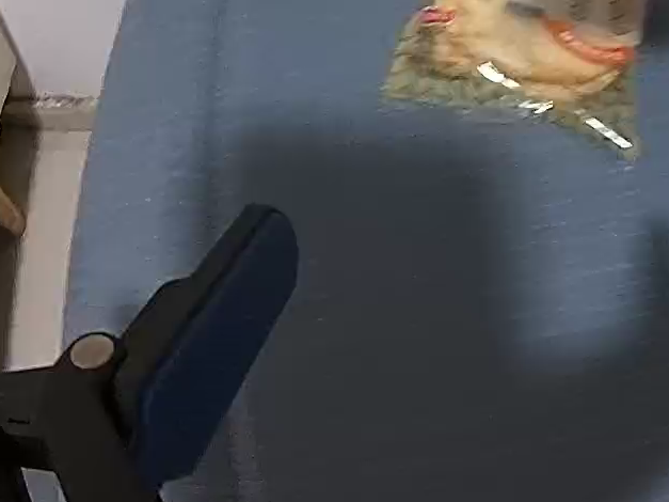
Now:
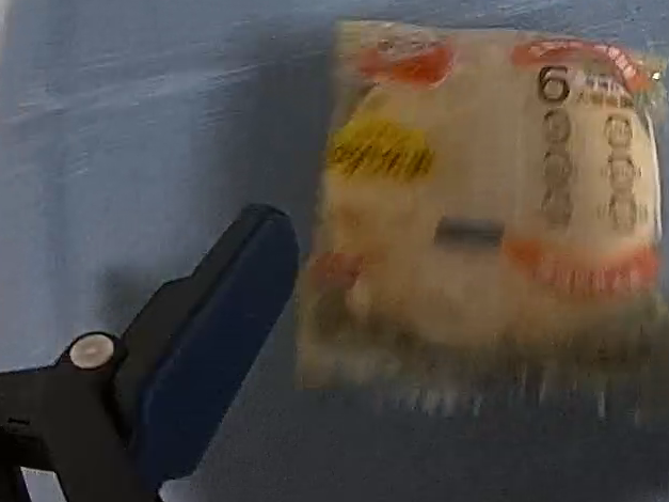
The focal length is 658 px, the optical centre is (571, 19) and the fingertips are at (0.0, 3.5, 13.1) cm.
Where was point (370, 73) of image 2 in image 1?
out of view
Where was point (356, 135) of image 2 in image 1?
out of view
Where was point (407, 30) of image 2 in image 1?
out of view
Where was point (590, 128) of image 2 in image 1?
out of view
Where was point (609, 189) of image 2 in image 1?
[612, 13]
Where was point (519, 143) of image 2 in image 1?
out of view
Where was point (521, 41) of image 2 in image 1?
out of view
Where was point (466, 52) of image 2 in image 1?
out of view
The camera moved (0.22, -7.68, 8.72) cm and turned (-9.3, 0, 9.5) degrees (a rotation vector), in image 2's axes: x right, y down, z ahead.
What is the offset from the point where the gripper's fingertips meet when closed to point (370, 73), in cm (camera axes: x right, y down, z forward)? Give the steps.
Same point in image 1: out of view, so can't triangulate
Depth by eye ≈ 14.9 cm
Right of the camera ≈ -4.7 cm
Down from the camera ≈ 1.3 cm
From the fingertips = (right, down, depth) − fingertips = (-4.7, 1.3, 14.9) − (0.0, 3.5, 13.1) = (-4.7, -2.2, 1.8) cm
Between the fingers? no
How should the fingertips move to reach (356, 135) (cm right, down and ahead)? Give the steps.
Same point in image 1: out of view, so can't triangulate
Depth by eye ≈ 13.6 cm
Right of the camera ≈ -4.7 cm
Down from the camera ≈ 2.5 cm
From the fingertips = (right, down, depth) − fingertips = (-4.7, 2.5, 13.6) − (0.0, 3.5, 13.1) = (-4.7, -1.0, 0.5) cm
Between the fingers? maybe
